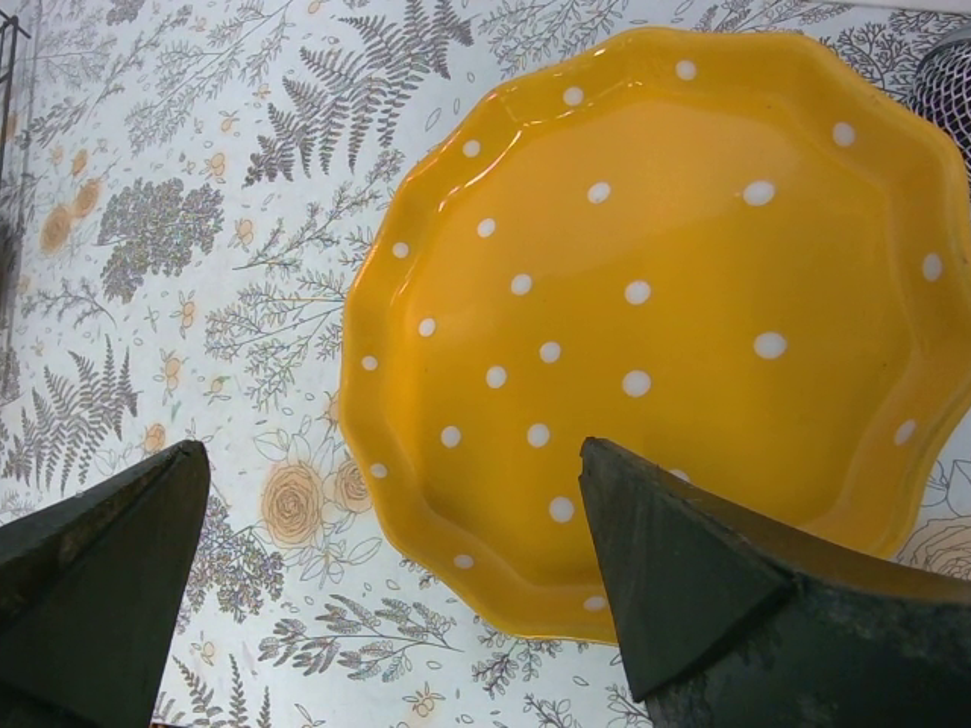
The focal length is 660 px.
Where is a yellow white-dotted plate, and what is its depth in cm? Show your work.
Pixel: (672, 276)
Edge pixels: (341, 421), (969, 228)
Size in the image = √((969 − 341)² + (421 − 228)²) = 657 px
Real size ≈ 18.9 cm
Distance from the camera = focal length × real size ÷ size in the image = 660 × 18.9 ÷ 657 = 19.0 cm
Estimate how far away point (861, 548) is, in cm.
15.1
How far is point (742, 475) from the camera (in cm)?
17.8
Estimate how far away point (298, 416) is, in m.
0.334
